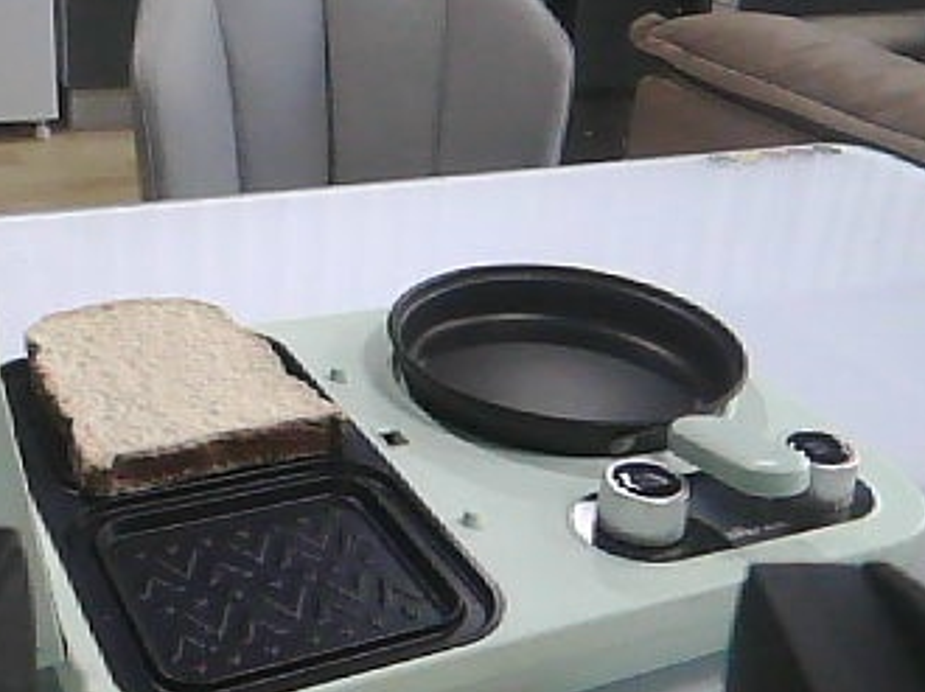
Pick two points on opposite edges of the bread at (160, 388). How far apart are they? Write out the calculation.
Physical size ≈ 10.0 cm
Endpoints: (51, 411), (281, 364)
Size in the image = sqrt((281 - 51)^2 + (411 - 364)^2) = 235 px
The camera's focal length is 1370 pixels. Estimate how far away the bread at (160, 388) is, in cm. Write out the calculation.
Depth = focal length * physical size / size in the image = 1370 * 10.0 / 235 = 58.3 cm
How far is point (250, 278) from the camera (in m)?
0.862
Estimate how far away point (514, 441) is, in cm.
57.4
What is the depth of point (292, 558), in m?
0.506
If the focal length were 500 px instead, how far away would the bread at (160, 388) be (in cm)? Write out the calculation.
Depth = focal length * physical size / size in the image = 500 * 10.0 / 235 = 21.3 cm
